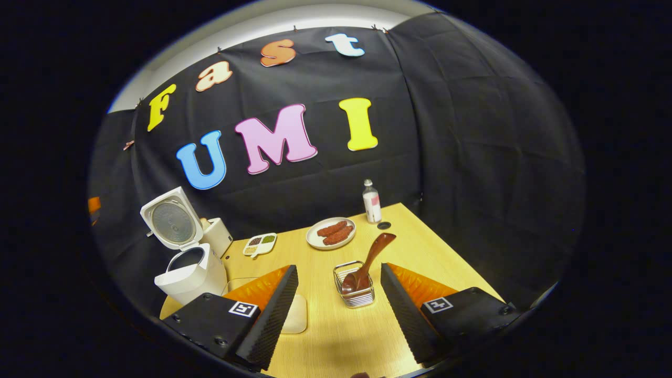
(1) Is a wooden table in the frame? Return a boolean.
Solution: true
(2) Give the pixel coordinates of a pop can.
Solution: pop can not visible
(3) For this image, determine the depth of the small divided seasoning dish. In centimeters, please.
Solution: 66.2
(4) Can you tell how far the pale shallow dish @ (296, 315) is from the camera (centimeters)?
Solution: 28.3
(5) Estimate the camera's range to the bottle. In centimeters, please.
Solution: 62.0
